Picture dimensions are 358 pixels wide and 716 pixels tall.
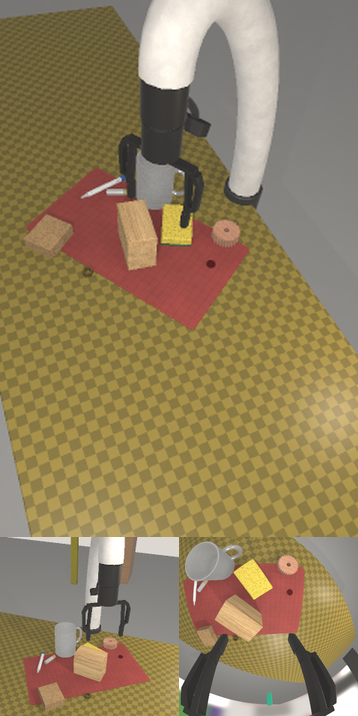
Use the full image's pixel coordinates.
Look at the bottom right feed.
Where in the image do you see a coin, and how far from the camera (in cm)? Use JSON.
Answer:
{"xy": [289, 592], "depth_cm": 25.2}

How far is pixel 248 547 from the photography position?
0.558 feet

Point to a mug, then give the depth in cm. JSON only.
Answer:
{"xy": [208, 561], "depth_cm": 14.7}

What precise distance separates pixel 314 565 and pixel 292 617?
0.203 metres

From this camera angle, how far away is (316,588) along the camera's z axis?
0.839 feet

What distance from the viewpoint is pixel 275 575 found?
8.84 inches

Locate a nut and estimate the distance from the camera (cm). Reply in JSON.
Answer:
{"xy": [235, 639], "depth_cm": 31.3}

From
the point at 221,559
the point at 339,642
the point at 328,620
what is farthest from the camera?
the point at 339,642

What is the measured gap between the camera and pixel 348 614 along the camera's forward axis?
13.07 inches

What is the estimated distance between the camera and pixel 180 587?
0.579ft

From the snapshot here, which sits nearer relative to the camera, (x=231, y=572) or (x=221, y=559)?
(x=221, y=559)

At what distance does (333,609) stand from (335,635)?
6.43 inches

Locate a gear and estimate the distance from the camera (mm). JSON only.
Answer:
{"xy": [284, 567], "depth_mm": 195}

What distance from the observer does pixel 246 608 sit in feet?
0.702

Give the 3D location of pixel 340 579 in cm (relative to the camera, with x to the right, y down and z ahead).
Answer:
(108.6, -66.9, 82.5)

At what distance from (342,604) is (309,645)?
25.6cm

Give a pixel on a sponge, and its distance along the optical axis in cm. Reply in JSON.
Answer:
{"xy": [253, 579], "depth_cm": 20.1}

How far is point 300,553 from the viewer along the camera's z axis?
193 millimetres

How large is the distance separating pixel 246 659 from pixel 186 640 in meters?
0.331

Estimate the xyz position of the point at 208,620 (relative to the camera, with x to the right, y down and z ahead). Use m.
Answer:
(-0.217, -0.023, 0.262)

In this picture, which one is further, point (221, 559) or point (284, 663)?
point (284, 663)

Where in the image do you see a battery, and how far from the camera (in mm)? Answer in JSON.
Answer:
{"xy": [202, 585], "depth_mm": 190}

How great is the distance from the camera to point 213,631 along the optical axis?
28.3 cm
